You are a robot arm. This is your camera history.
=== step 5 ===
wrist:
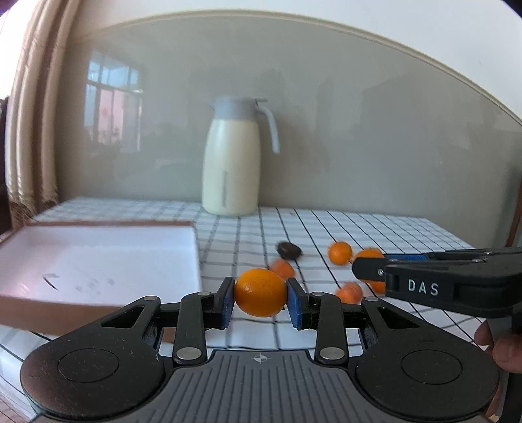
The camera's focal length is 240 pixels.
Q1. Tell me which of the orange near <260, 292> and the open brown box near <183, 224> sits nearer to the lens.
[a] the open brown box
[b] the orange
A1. [b]

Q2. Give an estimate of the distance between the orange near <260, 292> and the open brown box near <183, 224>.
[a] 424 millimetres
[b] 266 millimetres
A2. [b]

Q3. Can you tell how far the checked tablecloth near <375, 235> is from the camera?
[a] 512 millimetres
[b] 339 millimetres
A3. [a]

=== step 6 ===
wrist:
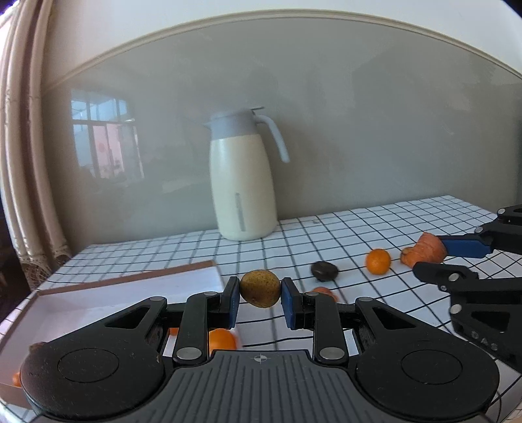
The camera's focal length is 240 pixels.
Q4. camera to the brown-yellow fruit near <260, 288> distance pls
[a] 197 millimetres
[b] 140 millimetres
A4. [b]

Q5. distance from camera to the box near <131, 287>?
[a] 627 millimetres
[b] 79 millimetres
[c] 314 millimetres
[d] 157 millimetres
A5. [c]

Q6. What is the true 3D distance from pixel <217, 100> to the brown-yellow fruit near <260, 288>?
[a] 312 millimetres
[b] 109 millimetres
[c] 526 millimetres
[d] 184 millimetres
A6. [c]

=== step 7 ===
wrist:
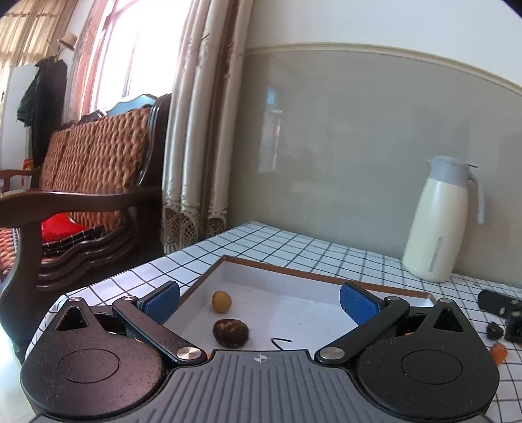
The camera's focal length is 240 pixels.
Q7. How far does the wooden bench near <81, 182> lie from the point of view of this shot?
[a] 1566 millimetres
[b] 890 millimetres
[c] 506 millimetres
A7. [b]

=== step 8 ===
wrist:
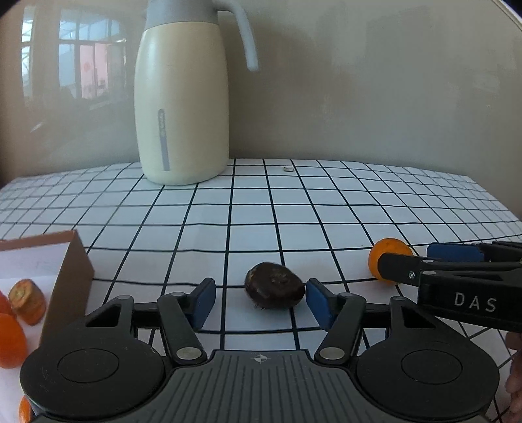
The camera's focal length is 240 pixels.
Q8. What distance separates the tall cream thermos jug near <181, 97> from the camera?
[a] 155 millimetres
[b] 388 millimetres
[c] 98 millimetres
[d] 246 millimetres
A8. [d]

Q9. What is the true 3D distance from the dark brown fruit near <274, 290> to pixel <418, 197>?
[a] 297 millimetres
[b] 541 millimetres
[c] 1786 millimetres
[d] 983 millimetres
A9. [a]

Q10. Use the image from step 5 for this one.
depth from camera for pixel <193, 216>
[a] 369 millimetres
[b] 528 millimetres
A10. [b]

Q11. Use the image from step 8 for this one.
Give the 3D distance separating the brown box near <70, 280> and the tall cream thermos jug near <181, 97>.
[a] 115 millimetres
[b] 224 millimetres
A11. [b]

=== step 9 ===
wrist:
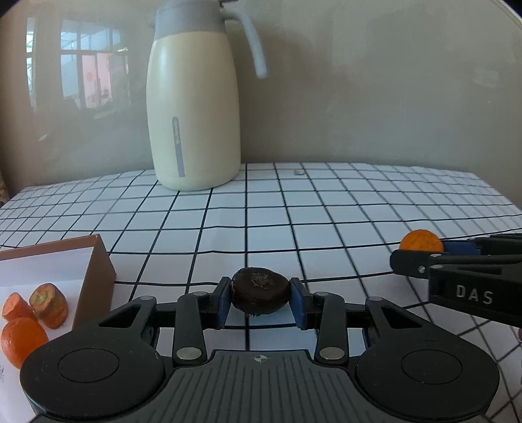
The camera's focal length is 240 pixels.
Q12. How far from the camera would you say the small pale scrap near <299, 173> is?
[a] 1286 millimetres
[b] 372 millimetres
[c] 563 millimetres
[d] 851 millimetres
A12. [b]

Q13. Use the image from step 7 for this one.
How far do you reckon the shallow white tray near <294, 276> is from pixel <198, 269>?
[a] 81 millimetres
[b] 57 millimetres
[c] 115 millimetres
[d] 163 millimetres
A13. [d]

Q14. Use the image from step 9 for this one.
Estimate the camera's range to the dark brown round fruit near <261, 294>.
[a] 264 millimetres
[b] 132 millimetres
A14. [b]

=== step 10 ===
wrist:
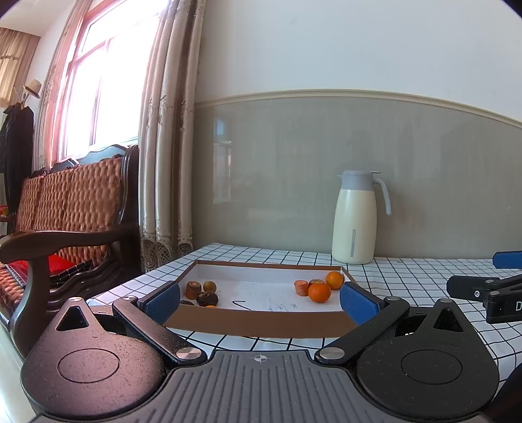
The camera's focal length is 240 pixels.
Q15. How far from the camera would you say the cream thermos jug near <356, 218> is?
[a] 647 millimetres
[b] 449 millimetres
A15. [a]

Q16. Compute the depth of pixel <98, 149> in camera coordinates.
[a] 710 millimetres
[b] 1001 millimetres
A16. [b]

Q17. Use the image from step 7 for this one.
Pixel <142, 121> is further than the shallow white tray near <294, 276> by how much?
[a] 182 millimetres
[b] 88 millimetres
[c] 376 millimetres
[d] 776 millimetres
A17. [c]

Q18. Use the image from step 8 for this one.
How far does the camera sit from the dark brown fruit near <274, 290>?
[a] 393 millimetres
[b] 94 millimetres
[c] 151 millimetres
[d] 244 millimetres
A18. [c]

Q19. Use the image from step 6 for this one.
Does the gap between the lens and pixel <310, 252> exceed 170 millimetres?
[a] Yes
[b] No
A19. [a]

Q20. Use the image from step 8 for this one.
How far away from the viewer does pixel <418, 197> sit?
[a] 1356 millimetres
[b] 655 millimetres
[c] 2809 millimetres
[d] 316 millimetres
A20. [d]

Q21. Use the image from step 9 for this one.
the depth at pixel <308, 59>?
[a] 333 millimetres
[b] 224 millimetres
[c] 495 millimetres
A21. [a]

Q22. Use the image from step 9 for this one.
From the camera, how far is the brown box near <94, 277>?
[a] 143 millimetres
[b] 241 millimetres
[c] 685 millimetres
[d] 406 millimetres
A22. [a]

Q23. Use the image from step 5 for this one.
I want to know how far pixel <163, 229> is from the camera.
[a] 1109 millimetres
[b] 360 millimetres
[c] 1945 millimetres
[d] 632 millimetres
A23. [b]

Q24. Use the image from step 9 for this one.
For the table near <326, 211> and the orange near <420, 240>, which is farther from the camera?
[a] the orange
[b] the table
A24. [b]

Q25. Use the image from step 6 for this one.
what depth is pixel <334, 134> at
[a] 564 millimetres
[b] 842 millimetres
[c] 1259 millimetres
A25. [a]

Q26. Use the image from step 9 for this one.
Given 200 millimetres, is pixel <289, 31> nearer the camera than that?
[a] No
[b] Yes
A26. [a]

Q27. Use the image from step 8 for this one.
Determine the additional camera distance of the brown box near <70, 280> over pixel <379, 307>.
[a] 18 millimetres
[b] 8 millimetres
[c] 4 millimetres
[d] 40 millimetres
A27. [d]

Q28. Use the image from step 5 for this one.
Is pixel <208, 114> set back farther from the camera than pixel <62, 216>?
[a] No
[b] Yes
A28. [b]

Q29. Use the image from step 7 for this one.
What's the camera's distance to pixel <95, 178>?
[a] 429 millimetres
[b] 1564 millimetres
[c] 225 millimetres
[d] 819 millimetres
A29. [d]

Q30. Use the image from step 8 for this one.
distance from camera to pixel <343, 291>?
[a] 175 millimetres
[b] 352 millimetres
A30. [a]

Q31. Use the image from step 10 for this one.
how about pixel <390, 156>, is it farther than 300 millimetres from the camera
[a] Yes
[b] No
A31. [a]

